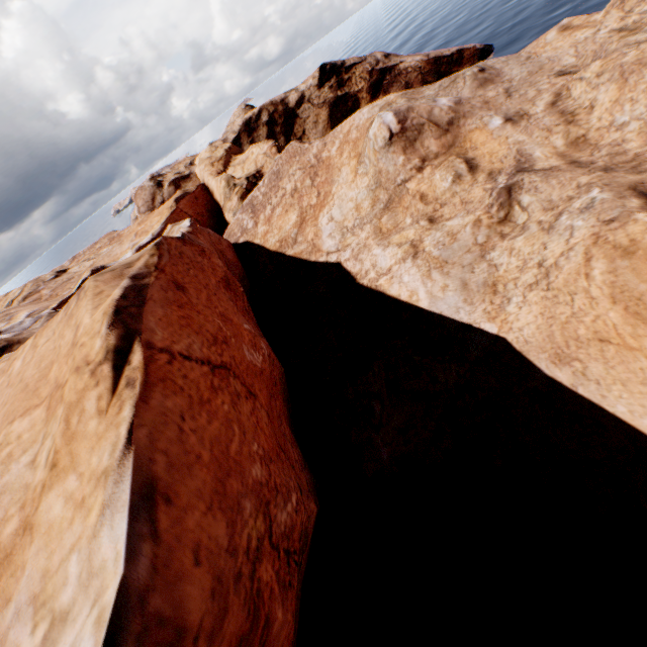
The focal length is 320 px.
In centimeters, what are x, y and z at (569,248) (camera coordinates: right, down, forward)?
(740, -226, 973)

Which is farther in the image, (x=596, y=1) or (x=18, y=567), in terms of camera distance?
(x=596, y=1)

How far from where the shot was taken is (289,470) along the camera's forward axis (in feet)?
24.6

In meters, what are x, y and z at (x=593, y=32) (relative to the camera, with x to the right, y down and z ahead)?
(12.11, -13.01, 14.48)

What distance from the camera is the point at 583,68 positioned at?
46.7 ft

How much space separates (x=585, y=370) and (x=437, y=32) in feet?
279

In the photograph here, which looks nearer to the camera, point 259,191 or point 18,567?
point 18,567

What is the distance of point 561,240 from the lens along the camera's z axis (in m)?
10.1

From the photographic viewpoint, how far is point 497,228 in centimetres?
1249

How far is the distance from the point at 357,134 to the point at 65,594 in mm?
22554

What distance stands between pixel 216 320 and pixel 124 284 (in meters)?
2.00

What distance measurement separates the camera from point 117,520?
330 cm

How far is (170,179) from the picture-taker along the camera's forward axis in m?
49.2

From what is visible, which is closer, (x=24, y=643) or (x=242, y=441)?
(x=24, y=643)

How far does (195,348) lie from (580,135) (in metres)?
16.0

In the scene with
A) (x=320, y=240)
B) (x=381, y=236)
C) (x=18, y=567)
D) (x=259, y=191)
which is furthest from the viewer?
(x=259, y=191)

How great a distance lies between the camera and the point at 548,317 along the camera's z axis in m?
9.67

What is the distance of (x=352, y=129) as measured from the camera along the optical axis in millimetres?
20359

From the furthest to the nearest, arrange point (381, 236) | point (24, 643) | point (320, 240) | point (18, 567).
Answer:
point (320, 240), point (381, 236), point (18, 567), point (24, 643)

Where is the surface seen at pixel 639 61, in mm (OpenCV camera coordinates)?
(11559, -9598, 11836)

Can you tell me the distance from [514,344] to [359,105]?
43705mm

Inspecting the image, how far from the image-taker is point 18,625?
3.35m

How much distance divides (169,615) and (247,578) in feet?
4.67
